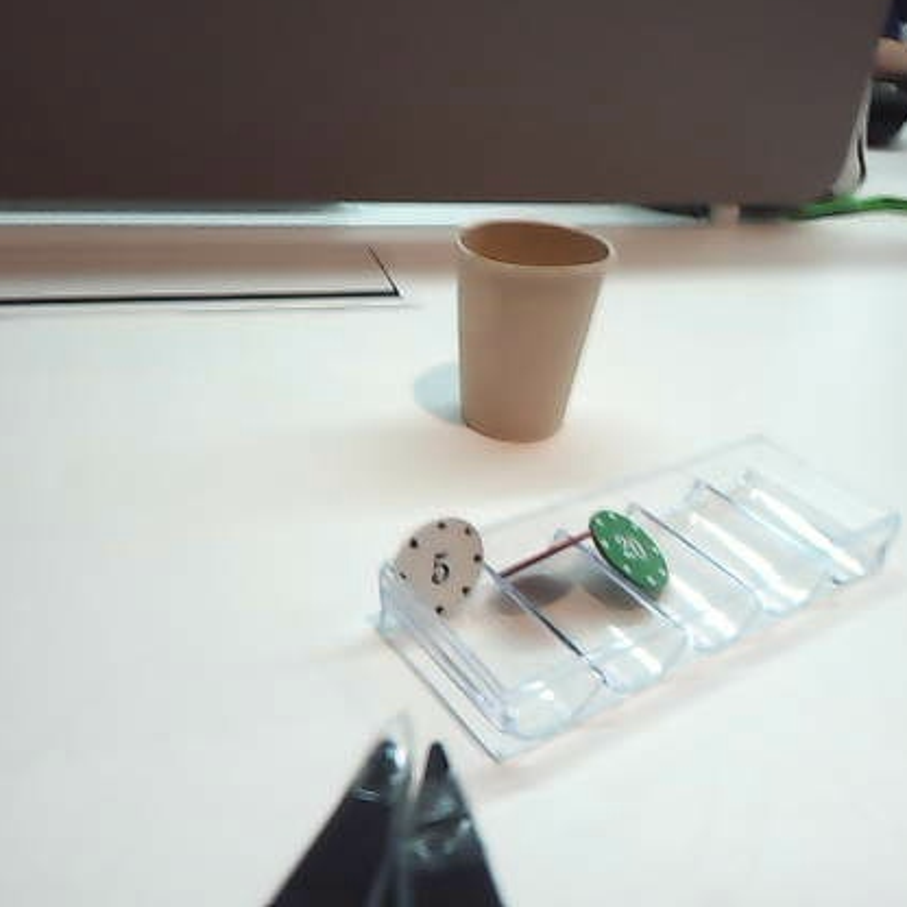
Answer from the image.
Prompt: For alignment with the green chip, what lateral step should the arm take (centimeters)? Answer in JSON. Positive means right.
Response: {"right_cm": 5.6}

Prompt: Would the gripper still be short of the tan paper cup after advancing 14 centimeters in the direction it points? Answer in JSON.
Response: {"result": true}

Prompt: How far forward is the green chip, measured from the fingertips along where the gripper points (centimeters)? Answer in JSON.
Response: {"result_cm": 23.7}

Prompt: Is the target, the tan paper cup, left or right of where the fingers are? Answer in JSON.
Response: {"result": "right"}

